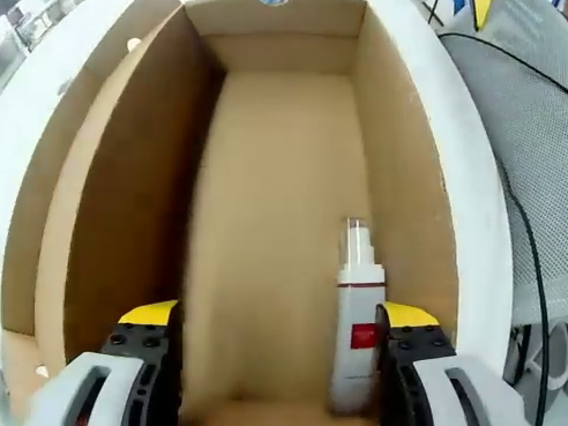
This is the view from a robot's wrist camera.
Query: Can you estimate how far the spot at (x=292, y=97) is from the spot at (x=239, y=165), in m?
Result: 0.082
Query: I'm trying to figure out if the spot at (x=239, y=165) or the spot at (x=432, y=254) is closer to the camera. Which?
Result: spot at (x=432, y=254)
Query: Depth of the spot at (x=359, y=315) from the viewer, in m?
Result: 0.125
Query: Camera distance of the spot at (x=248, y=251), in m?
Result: 0.161
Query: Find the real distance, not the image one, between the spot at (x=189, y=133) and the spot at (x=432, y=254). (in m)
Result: 0.184
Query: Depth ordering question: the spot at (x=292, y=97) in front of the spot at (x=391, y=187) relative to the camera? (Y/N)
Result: N
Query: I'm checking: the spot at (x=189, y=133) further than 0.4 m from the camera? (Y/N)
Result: N
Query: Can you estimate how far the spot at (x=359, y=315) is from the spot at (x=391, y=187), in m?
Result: 0.076
